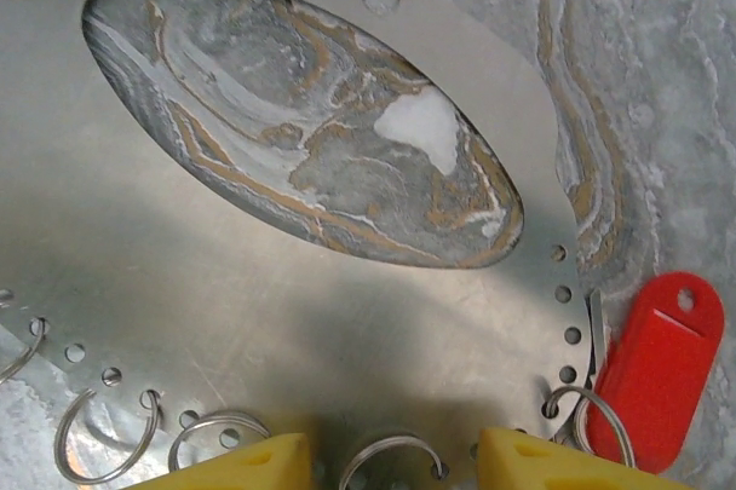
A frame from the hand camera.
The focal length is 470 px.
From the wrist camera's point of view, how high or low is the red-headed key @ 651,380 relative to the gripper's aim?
0.5 centimetres up
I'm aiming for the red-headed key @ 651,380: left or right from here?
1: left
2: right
2
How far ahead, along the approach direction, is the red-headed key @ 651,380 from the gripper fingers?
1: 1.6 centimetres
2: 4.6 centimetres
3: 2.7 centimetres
1
